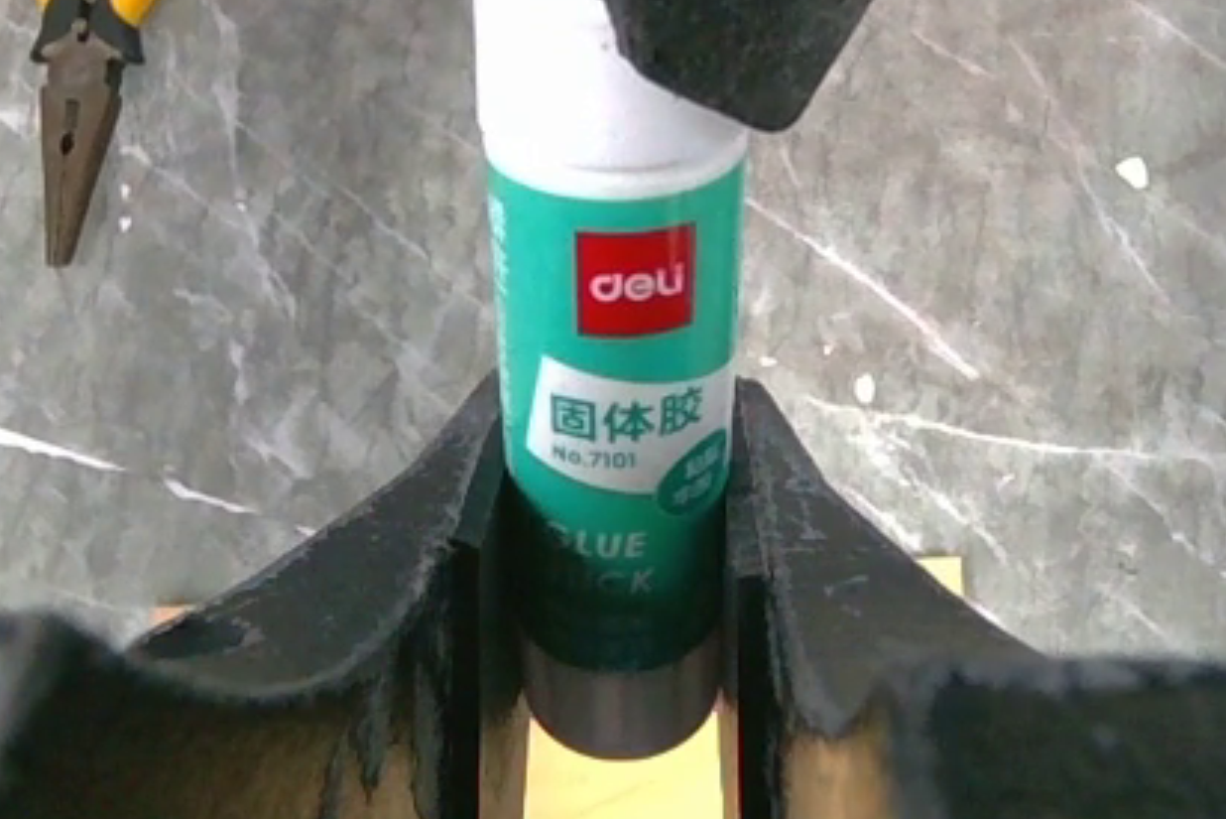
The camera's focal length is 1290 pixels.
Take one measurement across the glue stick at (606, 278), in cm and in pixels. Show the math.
Real size: about 1.8 cm
Opposite edges: (495, 286), (738, 269)
Size in the image = sqrt((738 - 495)^2 + (286 - 269)^2) = 244 px
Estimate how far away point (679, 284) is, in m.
0.09
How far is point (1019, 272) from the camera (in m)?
0.38
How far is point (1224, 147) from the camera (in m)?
0.39
